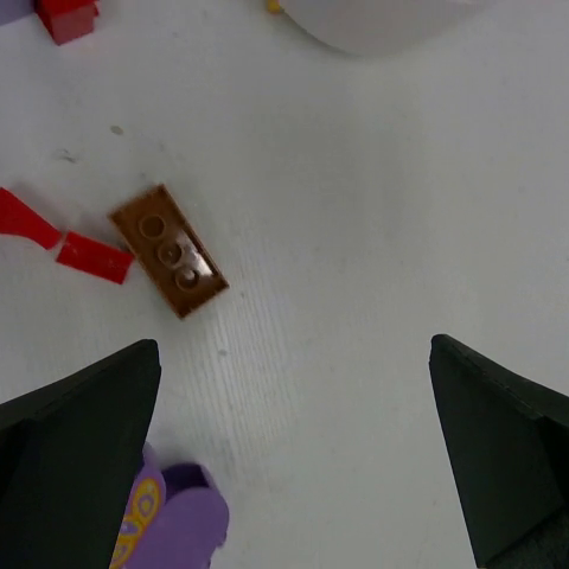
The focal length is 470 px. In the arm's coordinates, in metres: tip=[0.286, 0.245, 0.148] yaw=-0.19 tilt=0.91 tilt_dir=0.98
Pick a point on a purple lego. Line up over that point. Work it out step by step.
Purple lego: pixel (174, 524)
Where the gripper would land: (201, 311)
Error right in the image ≈ -0.023 m
Error up in the image ≈ -0.102 m
Image right, in the arm's axes = (cos(yaw), sin(yaw)) = (cos(-0.19), sin(-0.19)) = (0.982, -0.189)
Image up, in the arm's axes = (-sin(yaw), cos(yaw)) = (0.189, 0.982)
Move = error right * image right + error up * image up = -0.023 * (0.982, -0.189) + (-0.102) * (0.189, 0.982) = (-0.042, -0.096) m
Goal = tip + move = (0.286, 0.245) + (-0.042, -0.096) = (0.244, 0.149) m
Length of the move = sqrt((-0.042)^2 + (-0.096)^2) = 0.105 m
Lined up before the move (within 0.02 m)? 0.105 >= 0.02, so no
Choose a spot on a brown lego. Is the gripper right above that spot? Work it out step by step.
Brown lego: pixel (159, 236)
Where the gripper would land: (201, 311)
Error right in the image ≈ -0.023 m
Error up in the image ≈ 0.040 m
Image right, in the arm's axes = (cos(yaw), sin(yaw)) = (cos(-0.19), sin(-0.19)) = (0.982, -0.189)
Image up, in the arm's axes = (-sin(yaw), cos(yaw)) = (0.189, 0.982)
Move = error right * image right + error up * image up = -0.023 * (0.982, -0.189) + 0.040 * (0.189, 0.982) = (-0.015, 0.044) m
Goal = tip + move = (0.286, 0.245) + (-0.015, 0.044) = (0.271, 0.289) m
Length of the move = sqrt((-0.015)^2 + 0.044^2) = 0.046 m
Lined up (within 0.02 m)? 0.046 >= 0.02, so no
